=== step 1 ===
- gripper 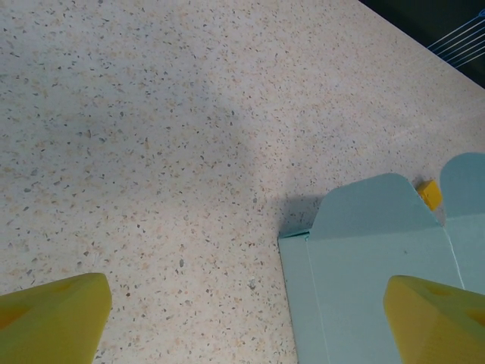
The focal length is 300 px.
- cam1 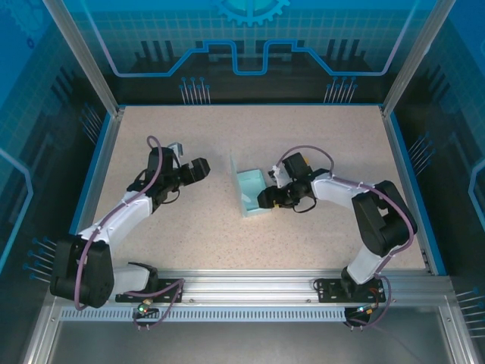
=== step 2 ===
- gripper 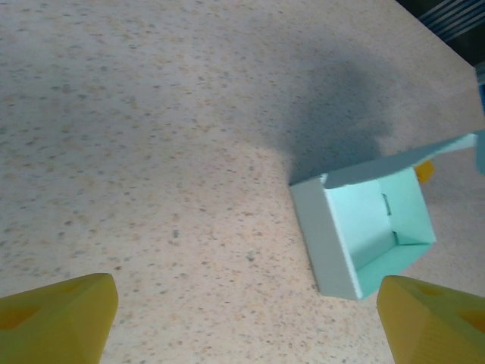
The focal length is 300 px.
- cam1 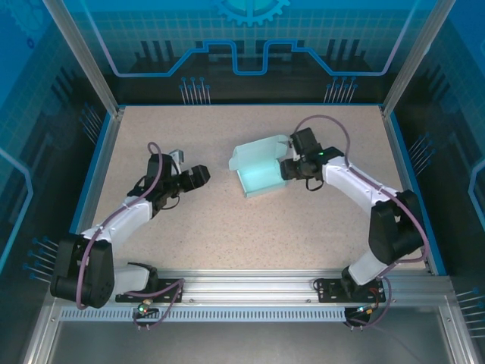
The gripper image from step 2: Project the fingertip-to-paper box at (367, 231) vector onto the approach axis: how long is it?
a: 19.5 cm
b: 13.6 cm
a
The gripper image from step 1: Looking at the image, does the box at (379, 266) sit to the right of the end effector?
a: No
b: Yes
b
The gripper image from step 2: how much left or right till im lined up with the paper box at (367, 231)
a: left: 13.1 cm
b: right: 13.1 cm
b
